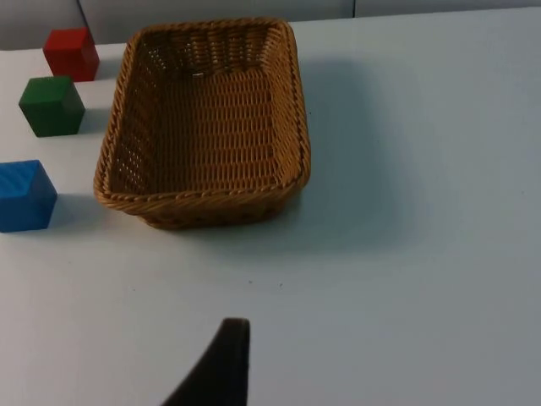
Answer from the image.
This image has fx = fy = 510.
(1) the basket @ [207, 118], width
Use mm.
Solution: I'd say 200 mm.
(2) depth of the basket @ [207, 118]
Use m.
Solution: It's roughly 0.614 m from the lens.
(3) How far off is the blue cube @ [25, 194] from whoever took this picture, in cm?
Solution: 48.6 cm or so.
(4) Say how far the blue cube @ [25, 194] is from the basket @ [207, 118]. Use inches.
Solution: Just about 8.8 in.
